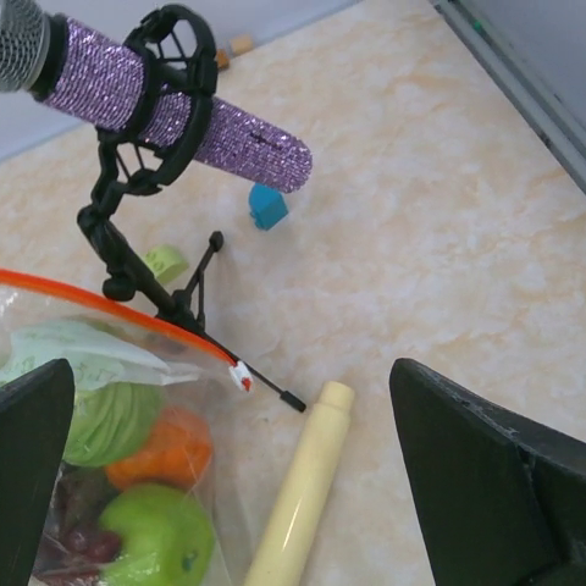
I need to know whether the small black stand @ (167, 79) is less than 30 cm from the hand's fingertips. Return a boolean.
true
